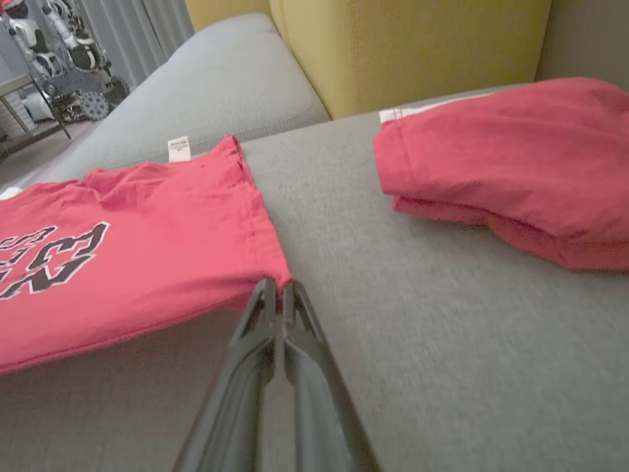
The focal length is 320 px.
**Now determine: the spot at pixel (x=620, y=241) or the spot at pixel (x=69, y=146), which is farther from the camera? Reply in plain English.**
The spot at pixel (x=69, y=146) is further.

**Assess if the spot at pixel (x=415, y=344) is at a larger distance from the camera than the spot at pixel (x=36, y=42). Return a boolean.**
False

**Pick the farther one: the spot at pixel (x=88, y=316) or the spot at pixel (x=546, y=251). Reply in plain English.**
It's the spot at pixel (x=546, y=251).

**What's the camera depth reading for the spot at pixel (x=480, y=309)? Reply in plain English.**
I'd say 6.6 in.

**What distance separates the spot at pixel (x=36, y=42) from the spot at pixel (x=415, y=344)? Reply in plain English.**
That's roughly 154.7 in.

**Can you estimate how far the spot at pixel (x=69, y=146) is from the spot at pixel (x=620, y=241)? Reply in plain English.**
Best guess: 103.0 in.

